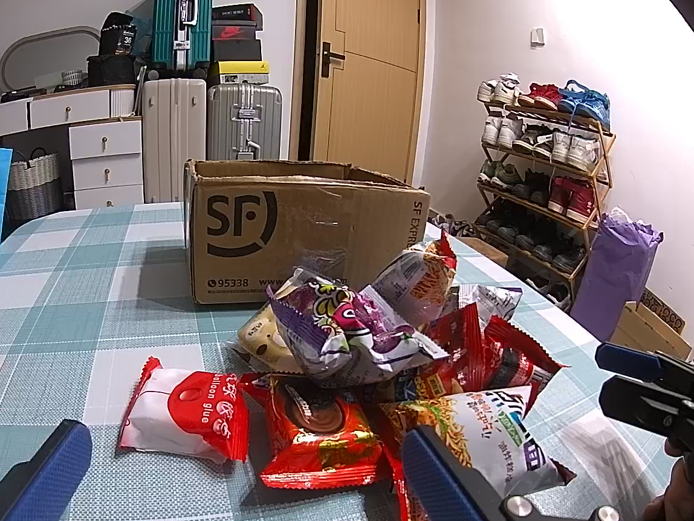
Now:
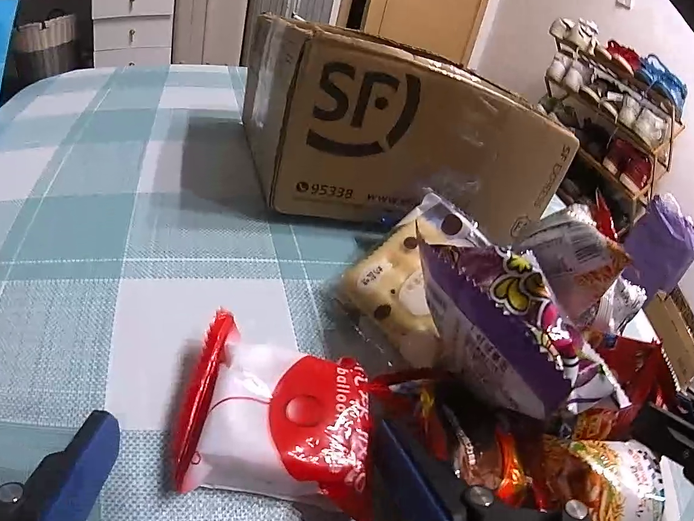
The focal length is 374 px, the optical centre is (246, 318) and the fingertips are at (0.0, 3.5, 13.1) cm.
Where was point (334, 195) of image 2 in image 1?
[235, 285]
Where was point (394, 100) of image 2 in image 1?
[259, 211]
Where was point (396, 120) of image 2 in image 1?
[265, 224]
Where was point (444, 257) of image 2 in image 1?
[282, 300]
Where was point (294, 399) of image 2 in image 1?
[185, 390]
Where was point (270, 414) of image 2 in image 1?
[169, 398]
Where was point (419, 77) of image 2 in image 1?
[273, 191]
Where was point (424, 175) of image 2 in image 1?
[297, 258]
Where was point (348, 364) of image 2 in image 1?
[226, 374]
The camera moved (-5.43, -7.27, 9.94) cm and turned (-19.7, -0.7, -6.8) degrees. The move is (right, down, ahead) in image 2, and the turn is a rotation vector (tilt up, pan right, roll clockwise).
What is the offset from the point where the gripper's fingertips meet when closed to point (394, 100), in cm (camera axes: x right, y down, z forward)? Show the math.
Same point in image 1: (259, 211)
Lens distortion: too large to triangulate
Depth ≈ 18.0 cm
Right of the camera ≈ 8.7 cm
Down from the camera ≈ -12.8 cm
Offset = (right, down, depth) - fingertips = (8.7, -12.8, 18.0) - (0.0, 3.5, 13.1) = (8.7, -16.3, 4.9) cm
Is that point where the fingertips would close? no
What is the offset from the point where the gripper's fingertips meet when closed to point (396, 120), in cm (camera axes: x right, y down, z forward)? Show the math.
Same point in image 1: (265, 224)
Lens distortion: too large to triangulate
Depth ≈ 19.1 cm
Right of the camera ≈ 9.2 cm
Down from the camera ≈ -12.0 cm
Offset = (right, down, depth) - fingertips = (9.2, -12.0, 19.1) - (0.0, 3.5, 13.1) = (9.2, -15.5, 6.0) cm
Is that point where the fingertips would close? no
